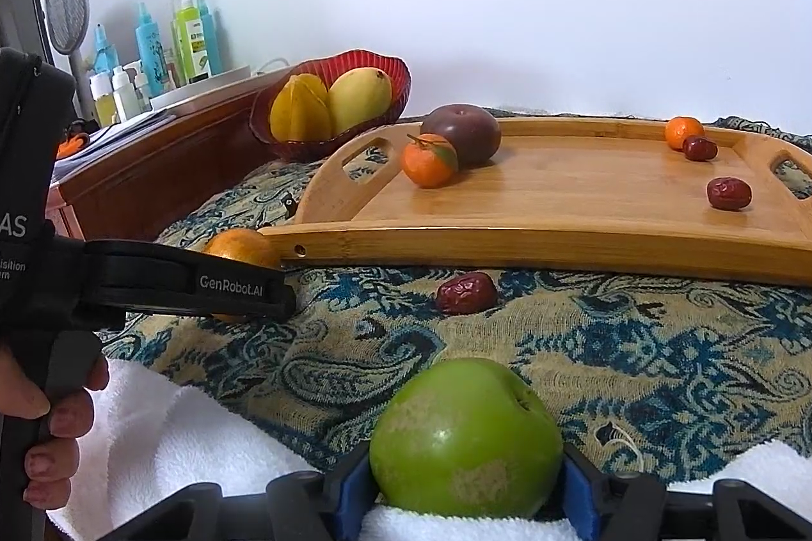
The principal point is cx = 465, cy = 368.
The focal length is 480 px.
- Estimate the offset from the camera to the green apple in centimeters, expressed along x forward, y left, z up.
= (10.7, 0.0, -2.3)
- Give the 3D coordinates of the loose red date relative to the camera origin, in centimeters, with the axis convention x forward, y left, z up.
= (22.0, 0.1, 2.0)
